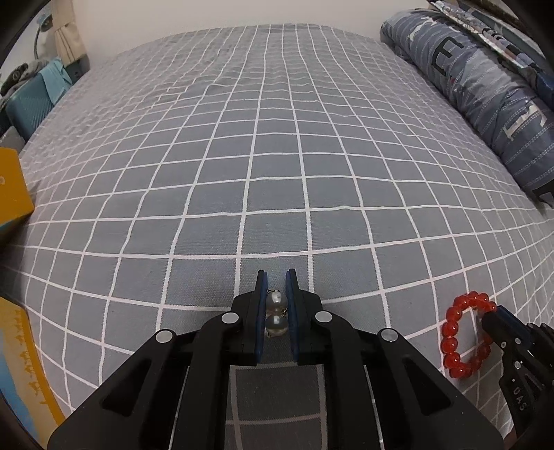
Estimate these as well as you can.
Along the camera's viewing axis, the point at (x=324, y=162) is 20.5 cm out.
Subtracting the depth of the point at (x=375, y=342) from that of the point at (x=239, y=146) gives 15.5 cm.
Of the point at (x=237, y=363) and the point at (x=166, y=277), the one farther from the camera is the point at (x=166, y=277).
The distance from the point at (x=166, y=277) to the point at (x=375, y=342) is 13.3 cm.
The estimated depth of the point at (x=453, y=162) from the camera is 23.2 cm.
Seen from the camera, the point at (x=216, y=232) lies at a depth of 15.5 cm.
